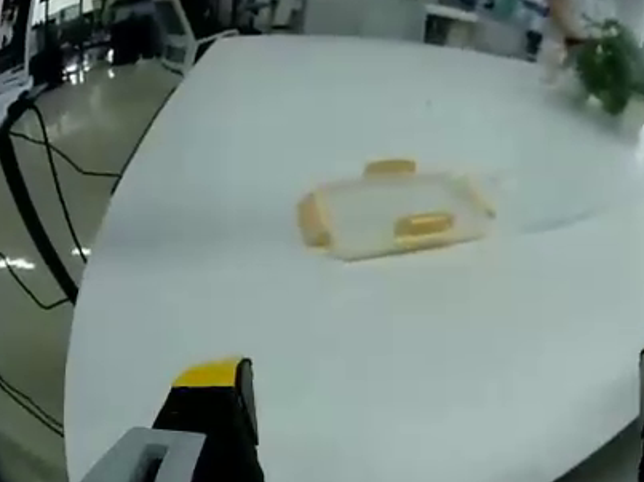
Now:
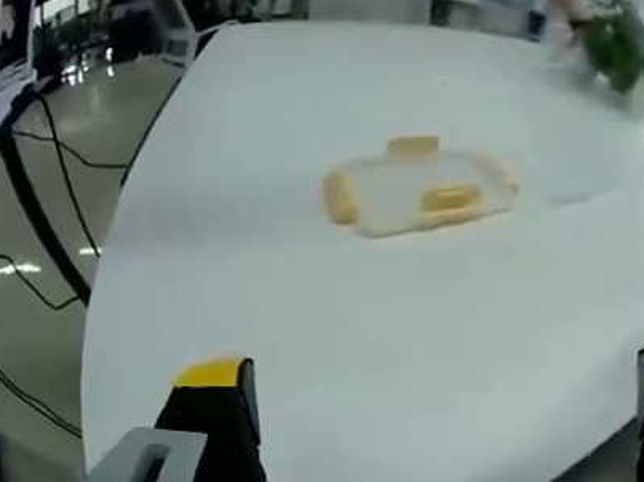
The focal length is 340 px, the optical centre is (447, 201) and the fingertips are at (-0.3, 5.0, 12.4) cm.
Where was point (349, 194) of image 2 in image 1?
[322, 218]
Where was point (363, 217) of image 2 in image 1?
[337, 241]
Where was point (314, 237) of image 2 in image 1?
[288, 258]
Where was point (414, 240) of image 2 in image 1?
[391, 264]
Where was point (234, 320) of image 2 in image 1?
[209, 333]
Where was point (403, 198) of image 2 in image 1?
[376, 223]
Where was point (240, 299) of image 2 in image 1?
[215, 314]
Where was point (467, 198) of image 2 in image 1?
[441, 224]
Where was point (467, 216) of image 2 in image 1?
[443, 241]
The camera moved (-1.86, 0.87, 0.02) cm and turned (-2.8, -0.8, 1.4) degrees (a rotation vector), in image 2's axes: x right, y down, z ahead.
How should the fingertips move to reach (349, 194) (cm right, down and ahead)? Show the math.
Same point in image 1: (322, 218)
Lens distortion: too large to triangulate
Estimated depth ≈ 30.4 cm
Right of the camera ≈ -9.1 cm
Down from the camera ≈ -0.6 cm
From the fingertips = (right, down, depth) − fingertips = (-9.1, -0.6, 30.4) − (-0.3, 5.0, 12.4) = (-8.8, -5.6, 18.0) cm
Between the fingers? no
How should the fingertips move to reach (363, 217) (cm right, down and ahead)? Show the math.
Same point in image 1: (337, 241)
Lens distortion: too large to triangulate
Estimated depth ≈ 29.7 cm
Right of the camera ≈ -7.5 cm
Down from the camera ≈ 1.5 cm
From the fingertips = (right, down, depth) − fingertips = (-7.5, 1.5, 29.7) − (-0.3, 5.0, 12.4) = (-7.2, -3.5, 17.3) cm
Between the fingers? no
